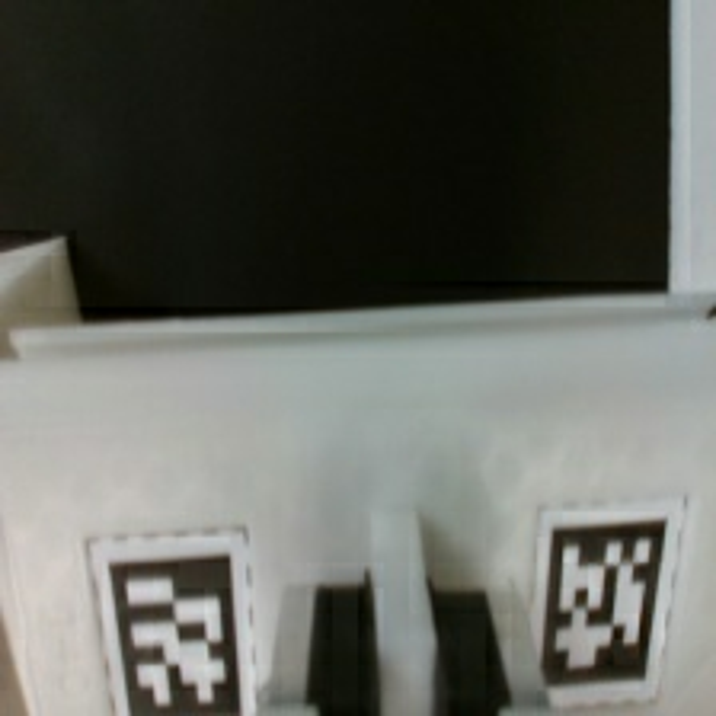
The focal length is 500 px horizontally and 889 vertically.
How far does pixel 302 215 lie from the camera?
0.136 metres

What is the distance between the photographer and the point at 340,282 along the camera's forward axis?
0.460ft

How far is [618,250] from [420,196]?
0.193 feet

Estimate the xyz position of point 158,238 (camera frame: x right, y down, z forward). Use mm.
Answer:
(-54, -17, 134)

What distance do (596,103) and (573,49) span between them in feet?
0.036

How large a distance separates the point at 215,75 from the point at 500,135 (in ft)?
0.246

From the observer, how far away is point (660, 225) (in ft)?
0.478

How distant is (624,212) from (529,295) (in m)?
0.029

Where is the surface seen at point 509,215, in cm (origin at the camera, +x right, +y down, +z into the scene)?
(4.1, -2.1, 14.1)

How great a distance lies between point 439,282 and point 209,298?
0.064 meters

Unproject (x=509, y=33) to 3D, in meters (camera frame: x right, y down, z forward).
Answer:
(0.038, -0.047, 0.132)

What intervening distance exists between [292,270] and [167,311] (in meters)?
0.034

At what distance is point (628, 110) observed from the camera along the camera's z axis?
13.8cm

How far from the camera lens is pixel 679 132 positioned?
141mm

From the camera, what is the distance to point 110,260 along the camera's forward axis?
134 millimetres

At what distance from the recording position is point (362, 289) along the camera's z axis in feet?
0.463

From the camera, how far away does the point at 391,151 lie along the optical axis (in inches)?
5.31

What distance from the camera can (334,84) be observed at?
0.428 ft
